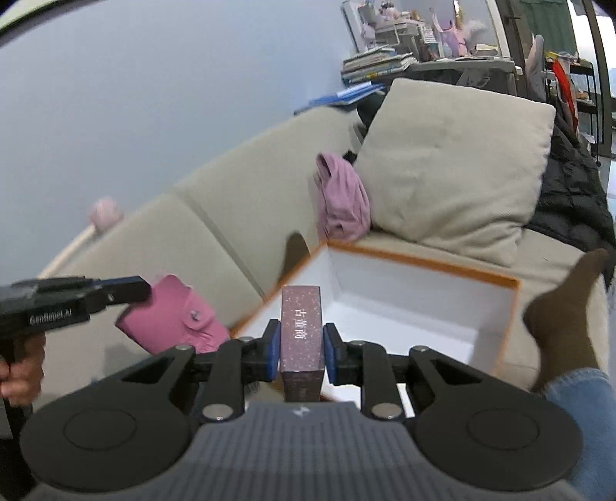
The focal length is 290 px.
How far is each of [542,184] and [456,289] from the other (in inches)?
14.91

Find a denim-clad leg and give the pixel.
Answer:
(585, 405)

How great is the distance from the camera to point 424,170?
52.4 centimetres

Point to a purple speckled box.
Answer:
(301, 339)

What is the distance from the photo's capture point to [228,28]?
663 millimetres

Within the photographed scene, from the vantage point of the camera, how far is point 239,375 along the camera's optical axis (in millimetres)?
72

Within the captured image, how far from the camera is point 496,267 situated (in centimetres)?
42.5

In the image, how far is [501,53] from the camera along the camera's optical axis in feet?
4.007

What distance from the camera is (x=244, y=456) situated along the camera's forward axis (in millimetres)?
44

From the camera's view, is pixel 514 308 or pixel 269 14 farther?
pixel 269 14

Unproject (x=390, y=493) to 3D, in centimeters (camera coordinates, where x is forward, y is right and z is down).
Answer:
(3.4, 1.4, 3.8)

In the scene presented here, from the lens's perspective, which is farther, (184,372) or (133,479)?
(184,372)

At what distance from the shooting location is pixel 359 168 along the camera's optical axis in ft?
2.082

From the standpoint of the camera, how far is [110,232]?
1.530ft

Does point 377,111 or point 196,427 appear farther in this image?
point 377,111

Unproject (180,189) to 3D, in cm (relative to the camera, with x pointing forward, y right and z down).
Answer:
(55.6, -26.5, -15.1)

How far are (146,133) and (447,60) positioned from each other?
1.112 meters

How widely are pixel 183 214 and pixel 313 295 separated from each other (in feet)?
1.524

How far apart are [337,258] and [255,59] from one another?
29.90 inches
